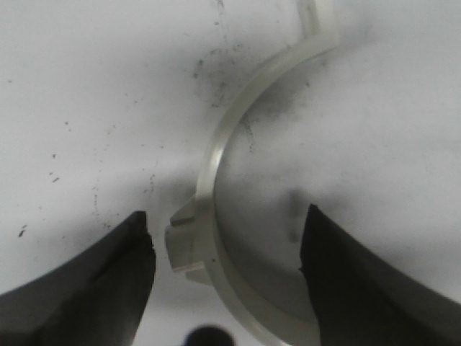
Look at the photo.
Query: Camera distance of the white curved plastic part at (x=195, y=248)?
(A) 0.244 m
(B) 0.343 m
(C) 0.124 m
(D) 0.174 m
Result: (C)
